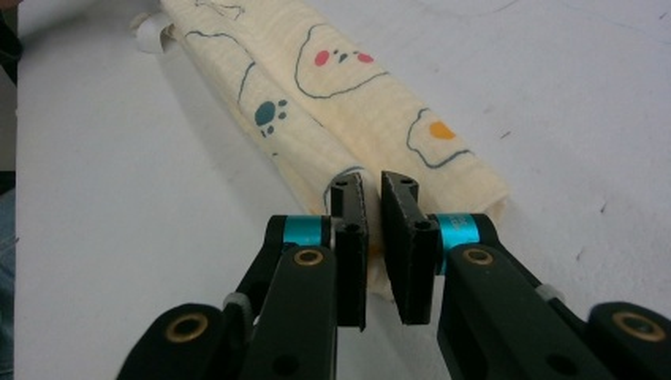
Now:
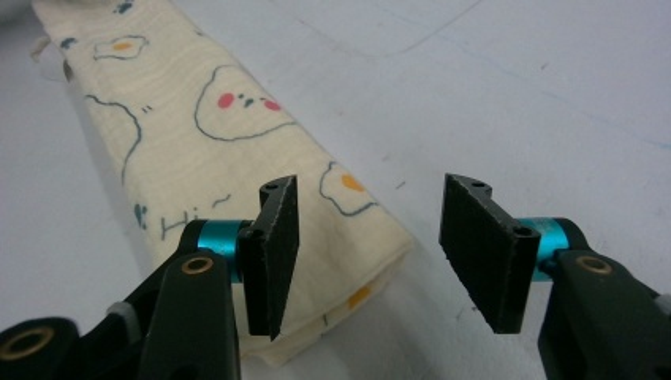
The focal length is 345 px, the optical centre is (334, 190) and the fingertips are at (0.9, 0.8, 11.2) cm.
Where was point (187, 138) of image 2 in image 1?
[289, 99]
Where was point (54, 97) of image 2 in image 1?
[149, 68]
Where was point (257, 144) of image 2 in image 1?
[350, 98]
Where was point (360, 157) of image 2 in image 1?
[460, 110]
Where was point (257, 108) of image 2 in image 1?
[350, 62]
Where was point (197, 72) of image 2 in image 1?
[293, 33]
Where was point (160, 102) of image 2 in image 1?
[261, 65]
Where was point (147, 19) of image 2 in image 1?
out of view
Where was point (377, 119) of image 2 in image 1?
[475, 74]
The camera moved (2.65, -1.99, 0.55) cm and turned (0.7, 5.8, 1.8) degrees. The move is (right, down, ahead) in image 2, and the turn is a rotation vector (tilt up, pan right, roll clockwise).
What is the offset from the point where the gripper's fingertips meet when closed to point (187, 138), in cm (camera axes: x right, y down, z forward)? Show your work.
Match in image 1: (289, 99)
Lens distortion: small
Without the rotation = (289, 99) rotated by (-0.7, -5.8, -1.8) degrees = (250, 104)
Shift in x = 250 - 187 = 63 px
Pixels from centre = 250 - 334 = -84 px
Depth = (focal length * move right - pixels from centre * move ahead) / shift = (345 * 2.65 - (-84) * 0.55) / 63 = (914.25 - (-46.2)) / 63 = 960.45 / 63 = 15.2 cm
Right of the camera = (x - centre x) * depth / focal length = (187 - 334) * 15.2 / 345 = -6.5 cm
Down from the camera = (y - centre y) * depth / focal length = (138 - 190) * 15.2 / 345 = -2.3 cm
From the fingertips = (right, down, depth) - fingertips = (-6.5, -2.3, 15.2) - (0.9, 0.8, 11.2) = (-7.4, -3.1, 4.0) cm
Would the fingertips close on that exact spot? no
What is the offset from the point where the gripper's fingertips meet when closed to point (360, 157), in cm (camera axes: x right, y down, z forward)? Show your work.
Match in image 1: (460, 110)
Lens distortion: small
Without the rotation = (460, 110) rotated by (-0.7, -5.8, -1.8) degrees = (419, 114)
Shift in x = 419 - 360 = 59 px
Pixels from centre = 419 - 334 = 85 px
Depth = (focal length * move right - pixels from centre * move ahead) / shift = (345 * 2.65 - 85 * 0.55) / 59 = (914.25 - 46.75) / 59 = 867.5 / 59 = 14.7 cm
Right of the camera = (x - centre x) * depth / focal length = (360 - 334) * 14.7 / 345 = 1.1 cm
Down from the camera = (y - centre y) * depth / focal length = (157 - 190) * 14.7 / 345 = -1.4 cm
From the fingertips = (right, down, depth) - fingertips = (1.1, -1.4, 14.7) - (0.9, 0.8, 11.2) = (0.2, -2.2, 3.5) cm
Would the fingertips close on that exact spot? no
